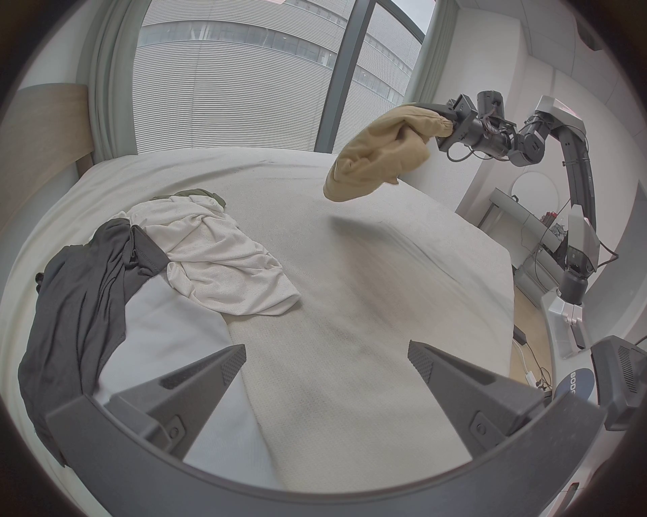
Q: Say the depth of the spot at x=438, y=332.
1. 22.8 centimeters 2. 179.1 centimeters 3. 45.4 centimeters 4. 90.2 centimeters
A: 1. 22.8 centimeters
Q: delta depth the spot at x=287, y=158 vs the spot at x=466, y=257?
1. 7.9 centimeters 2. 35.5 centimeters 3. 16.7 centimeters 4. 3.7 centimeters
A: 2. 35.5 centimeters
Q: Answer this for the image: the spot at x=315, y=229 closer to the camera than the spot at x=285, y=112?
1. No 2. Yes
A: 2. Yes
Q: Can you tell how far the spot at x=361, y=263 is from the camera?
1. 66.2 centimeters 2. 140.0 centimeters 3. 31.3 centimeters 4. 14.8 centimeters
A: 3. 31.3 centimeters
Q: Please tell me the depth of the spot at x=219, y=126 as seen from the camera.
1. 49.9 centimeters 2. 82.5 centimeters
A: 2. 82.5 centimeters
